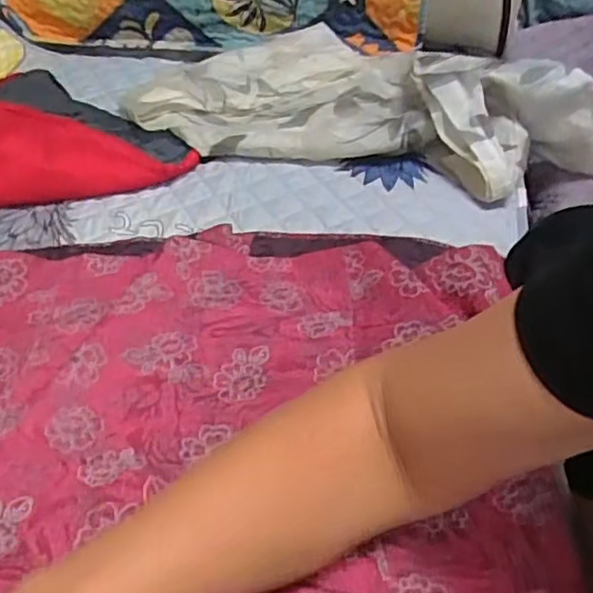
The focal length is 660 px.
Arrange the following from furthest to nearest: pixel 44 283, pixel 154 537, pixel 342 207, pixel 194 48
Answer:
pixel 194 48, pixel 342 207, pixel 44 283, pixel 154 537

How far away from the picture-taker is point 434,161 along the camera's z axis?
0.75 m

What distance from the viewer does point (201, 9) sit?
3.462ft

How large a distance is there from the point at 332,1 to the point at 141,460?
793 millimetres

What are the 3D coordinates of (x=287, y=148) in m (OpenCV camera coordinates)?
(-0.011, -0.168, 0.748)

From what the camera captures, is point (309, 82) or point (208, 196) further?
point (309, 82)

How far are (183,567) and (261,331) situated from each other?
0.24 metres

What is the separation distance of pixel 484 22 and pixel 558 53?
12.4 centimetres

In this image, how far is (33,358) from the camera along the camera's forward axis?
53.3 centimetres

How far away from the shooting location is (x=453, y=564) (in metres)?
0.41

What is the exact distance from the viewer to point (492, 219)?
28.79 inches

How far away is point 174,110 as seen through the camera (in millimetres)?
778

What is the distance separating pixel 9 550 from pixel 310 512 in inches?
7.88

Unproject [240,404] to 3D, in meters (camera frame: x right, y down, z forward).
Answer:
(-0.042, 0.081, 0.497)

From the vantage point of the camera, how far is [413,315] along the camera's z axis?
0.54 m

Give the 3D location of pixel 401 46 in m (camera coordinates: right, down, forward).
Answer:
(0.168, -0.401, 1.055)

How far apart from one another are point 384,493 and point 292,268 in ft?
0.91

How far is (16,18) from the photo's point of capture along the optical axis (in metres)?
1.06

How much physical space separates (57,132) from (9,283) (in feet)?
0.69

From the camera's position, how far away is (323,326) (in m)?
0.55

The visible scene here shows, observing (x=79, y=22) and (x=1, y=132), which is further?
(x=79, y=22)

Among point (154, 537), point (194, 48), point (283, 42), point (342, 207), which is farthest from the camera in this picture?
point (194, 48)

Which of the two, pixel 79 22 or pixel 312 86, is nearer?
pixel 312 86
